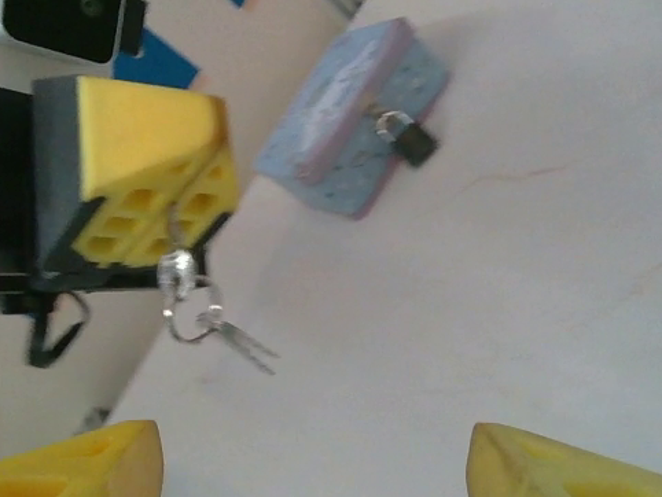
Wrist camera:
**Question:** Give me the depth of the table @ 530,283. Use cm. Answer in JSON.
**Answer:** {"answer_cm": 33.1}

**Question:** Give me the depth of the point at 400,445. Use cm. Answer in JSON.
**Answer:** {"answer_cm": 33.8}

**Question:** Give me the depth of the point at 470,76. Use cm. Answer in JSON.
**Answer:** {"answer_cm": 49.7}

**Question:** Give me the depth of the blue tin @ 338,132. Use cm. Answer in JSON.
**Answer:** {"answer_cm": 46.6}

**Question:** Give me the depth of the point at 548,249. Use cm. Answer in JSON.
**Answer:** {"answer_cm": 33.5}

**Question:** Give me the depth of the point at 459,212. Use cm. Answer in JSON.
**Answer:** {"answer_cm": 41.1}

